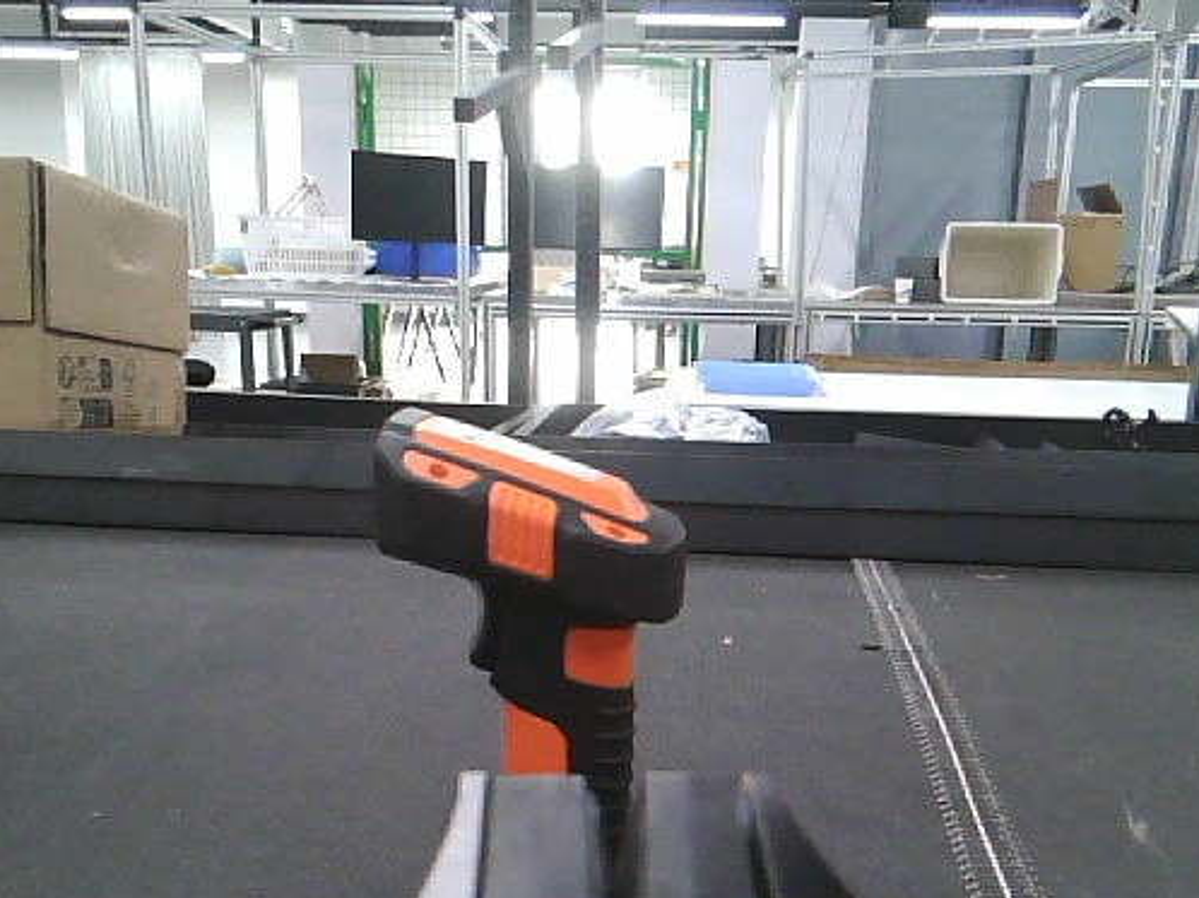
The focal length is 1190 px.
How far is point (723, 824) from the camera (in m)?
0.11
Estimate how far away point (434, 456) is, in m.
0.36
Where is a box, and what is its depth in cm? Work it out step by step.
Pixel: (13, 287)
Edge pixels: (16, 160), (16, 427)
Size in pixels = 427 - 160 = 267 px
Real size ≈ 21.3 cm
Distance = focal length * real size / size in pixels = 1190 * 21.3 / 267 = 94.9 cm
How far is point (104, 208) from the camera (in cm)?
105.7
